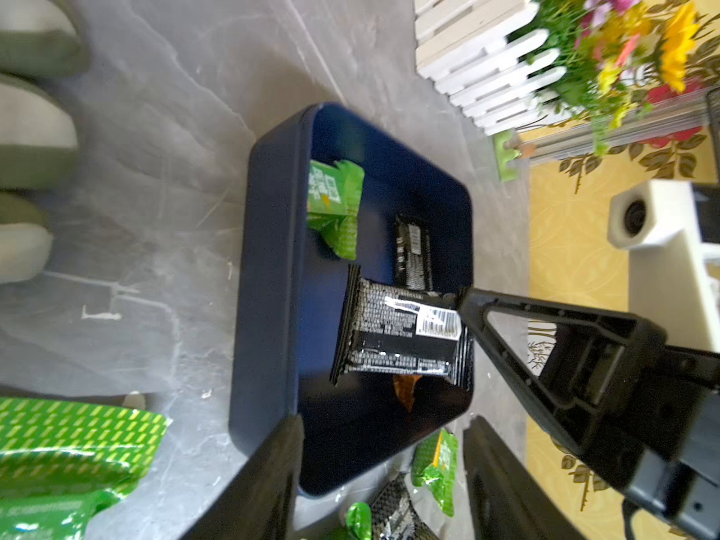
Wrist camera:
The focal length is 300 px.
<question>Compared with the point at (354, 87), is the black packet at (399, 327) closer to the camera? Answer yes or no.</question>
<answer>yes</answer>
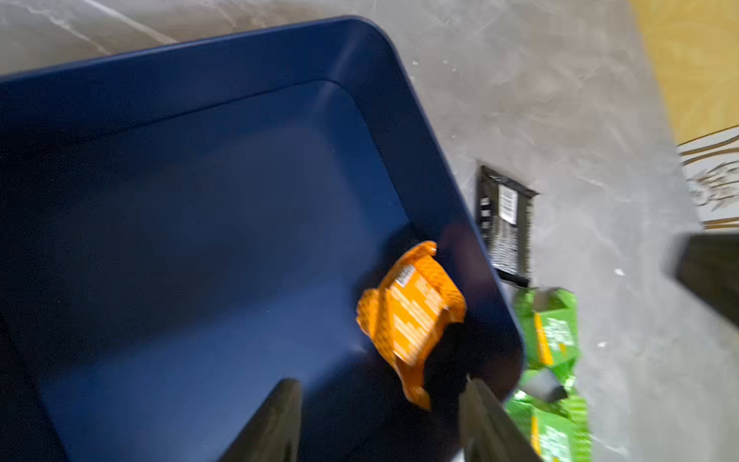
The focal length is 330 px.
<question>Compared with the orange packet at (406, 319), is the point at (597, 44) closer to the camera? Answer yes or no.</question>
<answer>no</answer>
